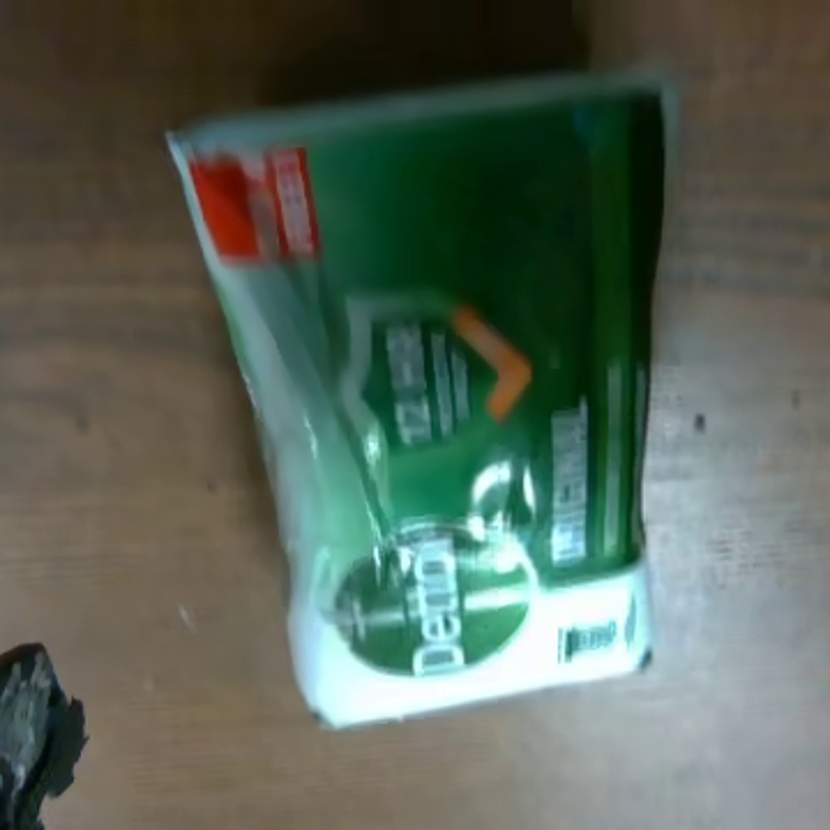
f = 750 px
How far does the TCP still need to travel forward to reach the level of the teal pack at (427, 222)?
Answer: Approx. 0.009 m
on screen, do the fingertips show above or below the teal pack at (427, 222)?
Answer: Below
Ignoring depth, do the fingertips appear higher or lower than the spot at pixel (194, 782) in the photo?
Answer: Higher
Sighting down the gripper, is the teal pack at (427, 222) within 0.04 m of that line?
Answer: Nope
